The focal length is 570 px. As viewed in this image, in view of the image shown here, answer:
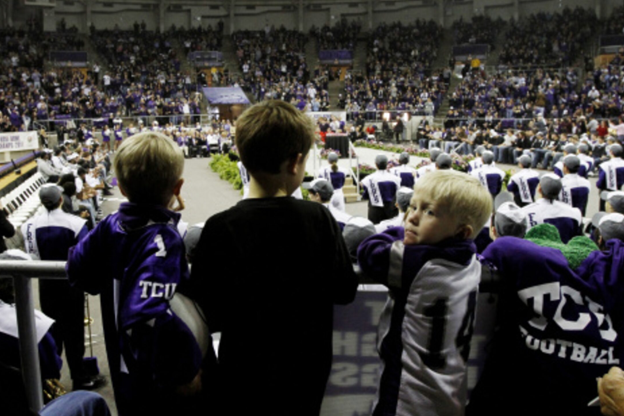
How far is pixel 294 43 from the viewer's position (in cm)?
4642

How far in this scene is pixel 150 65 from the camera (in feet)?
137

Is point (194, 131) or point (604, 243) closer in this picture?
point (604, 243)

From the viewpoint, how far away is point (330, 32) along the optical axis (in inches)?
1841

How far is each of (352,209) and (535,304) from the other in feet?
45.4

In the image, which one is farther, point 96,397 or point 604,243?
point 604,243

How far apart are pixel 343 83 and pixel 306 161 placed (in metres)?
44.1

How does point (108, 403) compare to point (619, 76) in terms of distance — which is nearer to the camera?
point (108, 403)

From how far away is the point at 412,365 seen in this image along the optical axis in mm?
2118

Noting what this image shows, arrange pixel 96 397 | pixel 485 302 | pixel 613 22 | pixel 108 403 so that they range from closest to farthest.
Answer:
pixel 96 397, pixel 485 302, pixel 108 403, pixel 613 22

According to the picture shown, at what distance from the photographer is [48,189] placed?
5463 mm

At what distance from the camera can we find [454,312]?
6.89 feet

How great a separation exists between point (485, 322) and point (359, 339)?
1.66 feet

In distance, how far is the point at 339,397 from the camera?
2.43 metres

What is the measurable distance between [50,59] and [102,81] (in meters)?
4.42

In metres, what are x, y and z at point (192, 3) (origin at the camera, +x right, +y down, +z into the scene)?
(-9.58, -16.35, 44.78)

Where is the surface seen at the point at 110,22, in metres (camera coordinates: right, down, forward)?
(-15.92, -14.68, 44.14)

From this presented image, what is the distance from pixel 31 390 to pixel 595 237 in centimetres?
741

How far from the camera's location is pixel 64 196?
7558 millimetres

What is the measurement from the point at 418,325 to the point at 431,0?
48.4 meters

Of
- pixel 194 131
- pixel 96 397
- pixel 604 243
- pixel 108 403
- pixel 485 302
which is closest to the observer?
pixel 96 397

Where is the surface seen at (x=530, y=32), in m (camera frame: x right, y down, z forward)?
(15.90, -12.83, 42.22)

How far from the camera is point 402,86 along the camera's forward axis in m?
42.4
